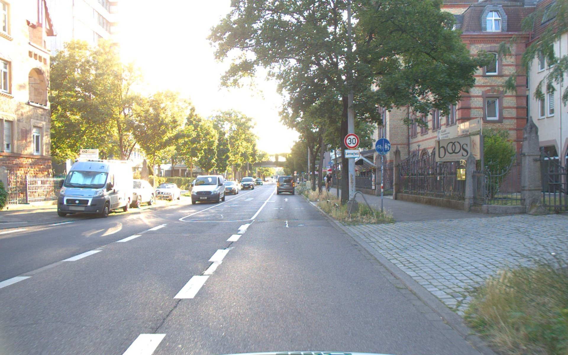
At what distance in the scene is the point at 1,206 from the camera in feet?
72.8

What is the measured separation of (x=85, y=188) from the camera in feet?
69.4

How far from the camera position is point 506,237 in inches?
411

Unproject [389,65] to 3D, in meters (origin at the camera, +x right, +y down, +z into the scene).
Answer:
(4.73, -4.88, 22.48)

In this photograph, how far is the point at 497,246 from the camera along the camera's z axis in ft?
30.9

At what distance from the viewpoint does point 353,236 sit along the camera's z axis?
12709 millimetres

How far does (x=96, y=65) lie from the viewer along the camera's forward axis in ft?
144

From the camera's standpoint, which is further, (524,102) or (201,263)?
(524,102)

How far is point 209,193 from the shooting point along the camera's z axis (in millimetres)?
32916

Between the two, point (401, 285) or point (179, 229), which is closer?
point (401, 285)

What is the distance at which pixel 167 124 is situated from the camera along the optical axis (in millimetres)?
32737

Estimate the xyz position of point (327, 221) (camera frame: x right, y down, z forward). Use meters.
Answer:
(1.40, 1.60, 17.24)

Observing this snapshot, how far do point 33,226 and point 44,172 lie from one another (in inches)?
717

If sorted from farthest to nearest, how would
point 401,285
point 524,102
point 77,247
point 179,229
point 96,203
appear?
point 524,102, point 96,203, point 179,229, point 77,247, point 401,285

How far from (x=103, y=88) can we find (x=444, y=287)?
152 feet

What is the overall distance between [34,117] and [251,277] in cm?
3120

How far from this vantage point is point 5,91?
30.1m

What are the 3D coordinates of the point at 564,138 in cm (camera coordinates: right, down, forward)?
(1738, -214, 3012)

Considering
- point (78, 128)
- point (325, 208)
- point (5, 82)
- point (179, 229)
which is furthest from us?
point (78, 128)

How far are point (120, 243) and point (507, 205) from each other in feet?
39.0

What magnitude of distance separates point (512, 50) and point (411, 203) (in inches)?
579

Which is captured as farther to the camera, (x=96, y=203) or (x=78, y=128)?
(x=78, y=128)

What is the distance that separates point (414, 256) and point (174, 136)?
2732 centimetres
